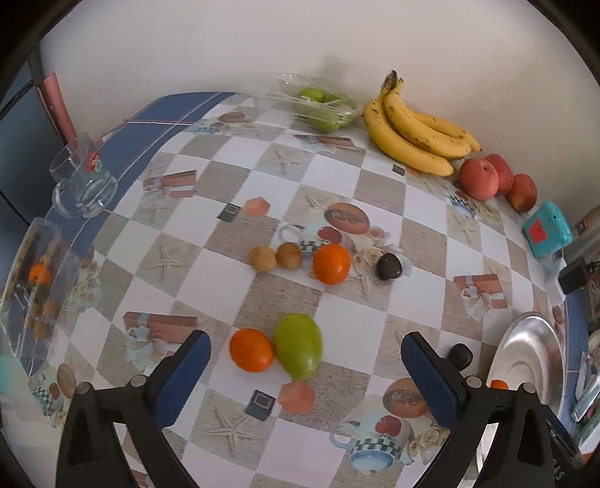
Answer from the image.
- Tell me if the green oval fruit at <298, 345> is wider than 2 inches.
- no
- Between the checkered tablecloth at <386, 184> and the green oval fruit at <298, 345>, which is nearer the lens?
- the green oval fruit
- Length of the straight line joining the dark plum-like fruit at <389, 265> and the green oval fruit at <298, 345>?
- 4.6 inches
